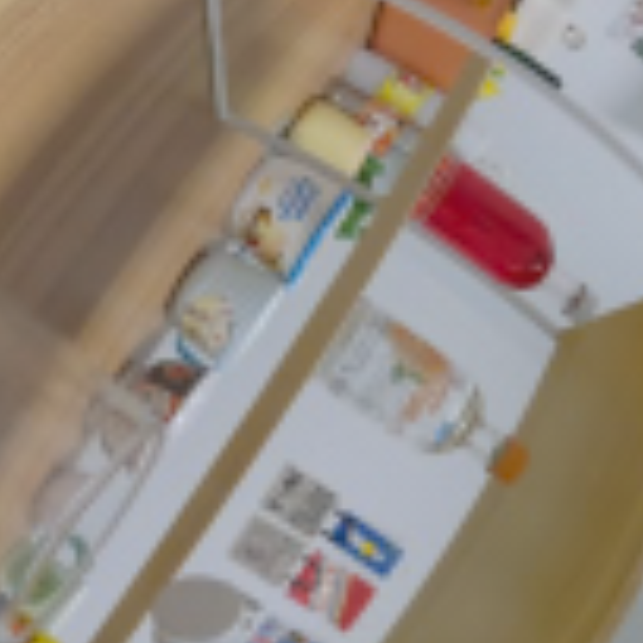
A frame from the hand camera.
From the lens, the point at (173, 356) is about 23.8 in away.
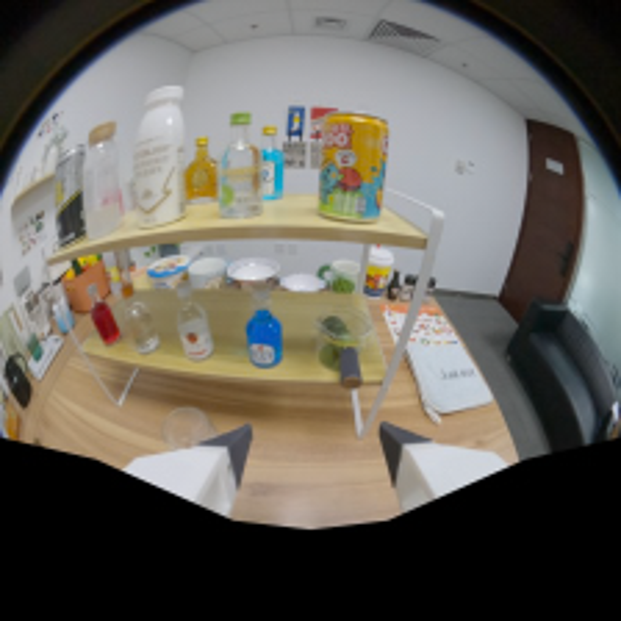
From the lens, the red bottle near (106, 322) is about 10.1 in away.
